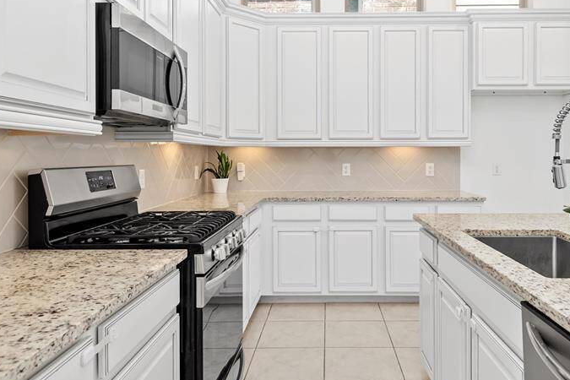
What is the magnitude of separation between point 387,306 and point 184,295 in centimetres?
231

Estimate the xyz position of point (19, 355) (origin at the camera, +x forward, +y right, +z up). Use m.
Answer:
(0.79, -0.45, -0.28)

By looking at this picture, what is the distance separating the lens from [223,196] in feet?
12.0

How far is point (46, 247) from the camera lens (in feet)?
5.51

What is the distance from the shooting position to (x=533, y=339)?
1.03 meters

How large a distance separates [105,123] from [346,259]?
2.22 meters

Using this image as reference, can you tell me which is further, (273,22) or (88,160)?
(273,22)

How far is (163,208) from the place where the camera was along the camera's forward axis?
292 cm

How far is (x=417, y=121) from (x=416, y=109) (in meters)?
0.11

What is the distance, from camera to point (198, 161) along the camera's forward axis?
12.4 ft

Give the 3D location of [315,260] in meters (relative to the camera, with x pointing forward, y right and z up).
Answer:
(3.61, 0.27, -0.59)

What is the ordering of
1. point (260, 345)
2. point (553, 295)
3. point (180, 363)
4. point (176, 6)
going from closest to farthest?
point (553, 295) < point (180, 363) < point (176, 6) < point (260, 345)

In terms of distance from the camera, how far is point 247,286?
9.46 feet

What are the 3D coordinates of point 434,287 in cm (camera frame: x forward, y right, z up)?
(202, 73, -47)

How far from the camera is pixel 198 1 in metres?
2.74

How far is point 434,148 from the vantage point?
3.90 metres

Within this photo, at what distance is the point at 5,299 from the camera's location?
43.2 inches

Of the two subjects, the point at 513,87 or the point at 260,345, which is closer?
the point at 260,345

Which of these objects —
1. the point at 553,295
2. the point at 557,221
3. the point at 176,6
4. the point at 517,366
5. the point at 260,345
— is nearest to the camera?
the point at 553,295

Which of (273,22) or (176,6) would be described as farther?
(273,22)

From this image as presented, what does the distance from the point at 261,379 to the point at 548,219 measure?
1788 mm

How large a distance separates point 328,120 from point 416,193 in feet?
3.51

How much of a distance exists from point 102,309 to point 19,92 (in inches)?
25.2
